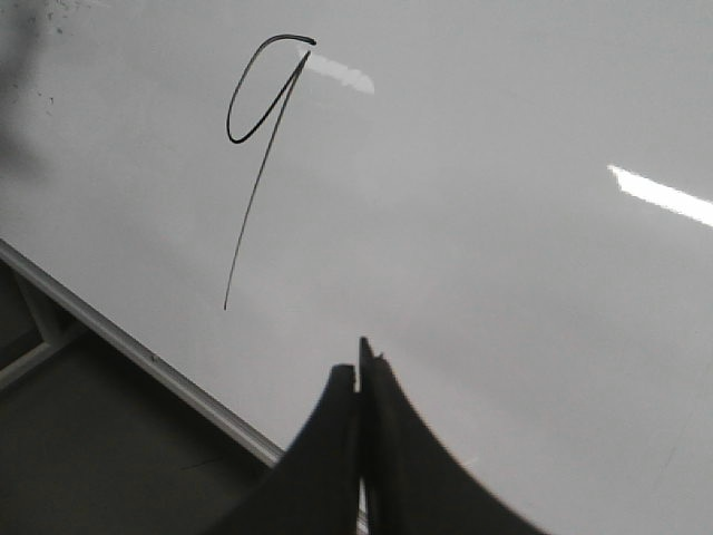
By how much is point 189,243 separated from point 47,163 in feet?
0.615

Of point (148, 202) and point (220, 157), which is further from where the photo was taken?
point (148, 202)

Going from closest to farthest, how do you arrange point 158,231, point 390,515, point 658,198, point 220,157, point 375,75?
1. point 390,515
2. point 658,198
3. point 375,75
4. point 220,157
5. point 158,231

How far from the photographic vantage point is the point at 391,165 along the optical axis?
371 millimetres

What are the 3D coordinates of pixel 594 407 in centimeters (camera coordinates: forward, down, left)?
(31.8, 8.8, -13.9)

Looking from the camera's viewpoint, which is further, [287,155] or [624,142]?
[287,155]

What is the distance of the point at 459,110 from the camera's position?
349 millimetres

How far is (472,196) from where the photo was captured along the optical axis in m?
0.346

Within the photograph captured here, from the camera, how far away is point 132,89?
47.2 centimetres

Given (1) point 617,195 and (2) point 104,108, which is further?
(2) point 104,108

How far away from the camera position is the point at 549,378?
329 millimetres

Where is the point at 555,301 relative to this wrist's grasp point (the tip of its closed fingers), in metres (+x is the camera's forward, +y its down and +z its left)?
(0.209, -0.004, -0.117)

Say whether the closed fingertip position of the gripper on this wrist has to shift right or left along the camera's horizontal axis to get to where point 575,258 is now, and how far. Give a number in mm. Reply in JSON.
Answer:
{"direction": "right", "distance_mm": 126}

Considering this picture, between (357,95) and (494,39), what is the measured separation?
0.096 metres

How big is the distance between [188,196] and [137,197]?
57mm

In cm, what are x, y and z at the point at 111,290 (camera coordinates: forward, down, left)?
(49.7, 3.2, 21.7)

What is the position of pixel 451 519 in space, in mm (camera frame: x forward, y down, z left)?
(63, 30, -11)

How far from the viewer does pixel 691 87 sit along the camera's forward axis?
0.293 m

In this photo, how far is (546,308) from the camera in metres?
0.328

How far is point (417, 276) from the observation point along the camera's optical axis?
365 millimetres

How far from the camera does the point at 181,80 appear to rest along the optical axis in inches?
17.69

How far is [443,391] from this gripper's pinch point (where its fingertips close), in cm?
25.6

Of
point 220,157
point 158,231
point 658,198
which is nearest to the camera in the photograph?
point 658,198

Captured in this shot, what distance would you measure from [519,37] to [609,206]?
11.4cm

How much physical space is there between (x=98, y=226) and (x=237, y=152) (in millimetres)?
167

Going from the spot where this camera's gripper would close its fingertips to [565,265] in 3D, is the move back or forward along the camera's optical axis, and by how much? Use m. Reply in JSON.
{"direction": "forward", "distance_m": 0.206}

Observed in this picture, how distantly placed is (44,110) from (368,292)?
370 mm
